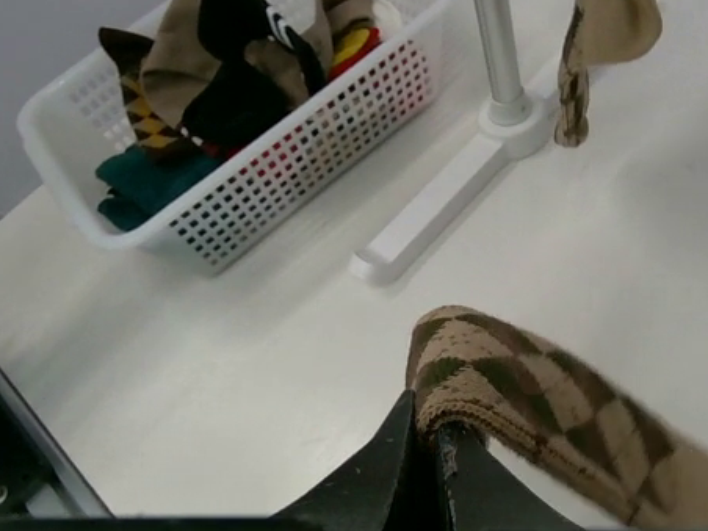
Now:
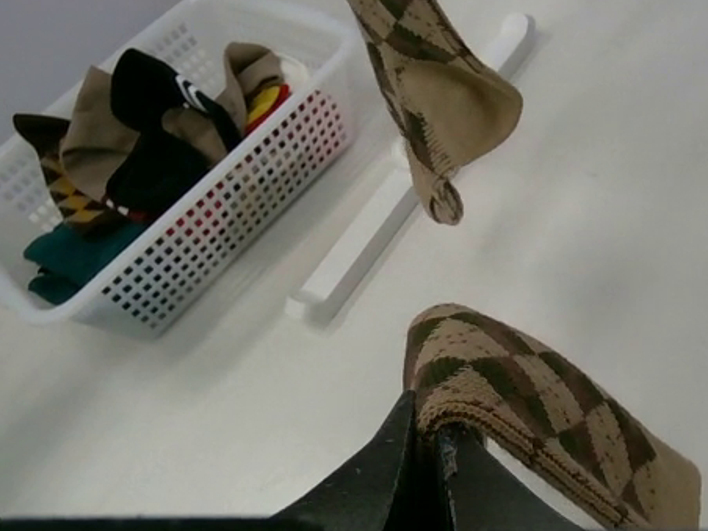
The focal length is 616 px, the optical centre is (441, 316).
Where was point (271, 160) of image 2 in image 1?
[353, 108]
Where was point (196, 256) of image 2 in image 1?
[265, 198]
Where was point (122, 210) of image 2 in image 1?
[197, 140]
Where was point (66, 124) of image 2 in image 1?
[150, 43]
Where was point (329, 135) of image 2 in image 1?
[415, 88]
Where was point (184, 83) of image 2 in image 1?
[274, 16]
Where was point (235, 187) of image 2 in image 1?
[313, 132]
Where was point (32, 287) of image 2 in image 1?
[101, 208]
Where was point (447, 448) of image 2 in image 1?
on the gripper
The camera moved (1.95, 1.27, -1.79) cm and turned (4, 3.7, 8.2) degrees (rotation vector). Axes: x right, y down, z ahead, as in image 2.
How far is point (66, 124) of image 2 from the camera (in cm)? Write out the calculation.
In image 1: (150, 43)
Lens distortion: small
Without the rotation = (150, 43) rotated by (-4, -3.7, -8.2) degrees = (74, 131)
Parallax in x = 74 - 66 = 8 px, too small to triangulate
Depth ≈ 57.6 cm
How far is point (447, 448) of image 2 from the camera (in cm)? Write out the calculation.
In image 1: it moves with the camera, so can't triangulate
Depth ≈ 10.7 cm
